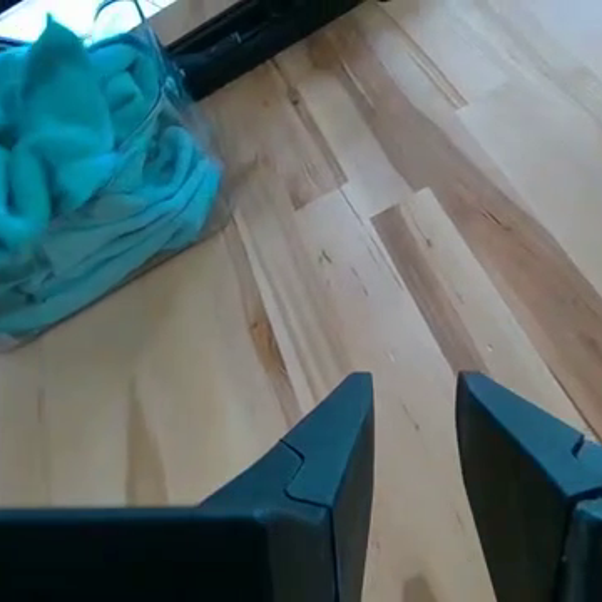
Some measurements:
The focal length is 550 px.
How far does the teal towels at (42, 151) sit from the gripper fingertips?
12.3in
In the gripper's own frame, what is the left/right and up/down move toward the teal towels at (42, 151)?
left by 8.1in, up by 1.1in
